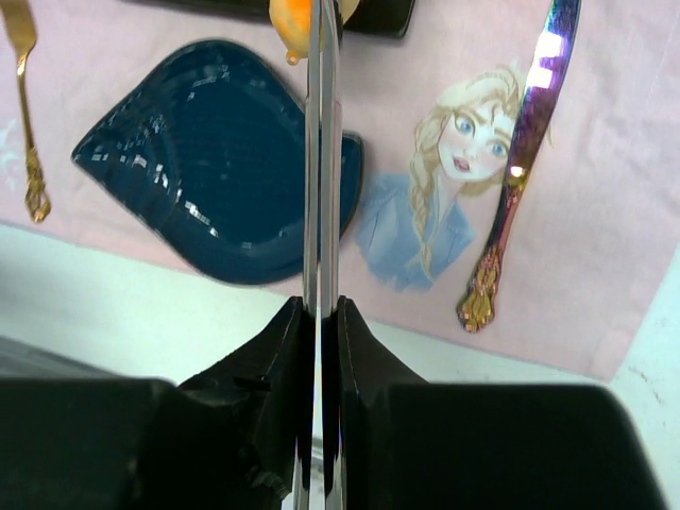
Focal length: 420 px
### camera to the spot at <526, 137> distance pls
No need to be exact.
0.25 meters.

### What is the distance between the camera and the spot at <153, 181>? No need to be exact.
0.30 meters.

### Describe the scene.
A gripper reaches over a pale pink cloth printed with a blonde, braided cartoon woman in blue. A dark blue dish sits on the cloth, with a gold-colored utensil to its left and a shiny multicolored knife to the right. Part of a black object and something orange and yellow show at the top, and a white surface lies below the cloth.

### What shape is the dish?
Like a fan or seashell

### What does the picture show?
A gripper is above a pink cloth holding a dark blue dish and shiny metallic cutlery.

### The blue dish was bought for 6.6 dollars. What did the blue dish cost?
6.6 dollars

